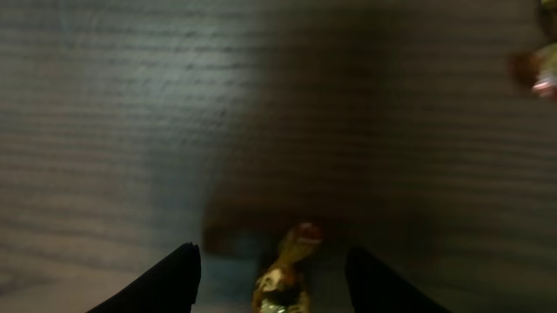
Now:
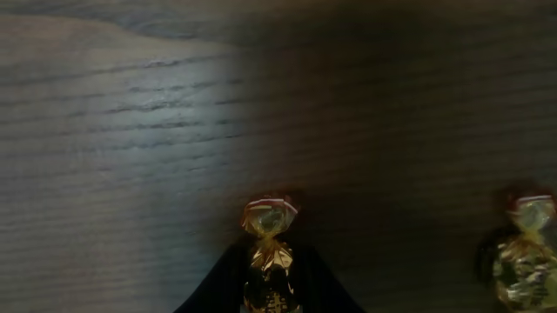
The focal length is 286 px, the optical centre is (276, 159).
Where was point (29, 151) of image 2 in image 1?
out of view
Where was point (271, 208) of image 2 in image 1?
moved
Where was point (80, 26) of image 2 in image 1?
out of view
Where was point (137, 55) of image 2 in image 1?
out of view
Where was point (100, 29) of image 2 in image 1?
out of view
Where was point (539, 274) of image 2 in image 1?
out of view
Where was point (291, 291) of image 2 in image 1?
on the gripper
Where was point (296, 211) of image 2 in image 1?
moved
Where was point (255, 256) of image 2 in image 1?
on the gripper
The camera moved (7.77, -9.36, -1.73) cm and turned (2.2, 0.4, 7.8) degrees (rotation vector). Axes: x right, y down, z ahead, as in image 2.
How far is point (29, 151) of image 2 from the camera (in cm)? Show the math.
In image 1: out of view, so can't triangulate
Depth ≈ 9.0 cm
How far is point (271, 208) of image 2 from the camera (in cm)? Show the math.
In image 1: it moved, so can't triangulate
Depth ≈ 8.8 cm
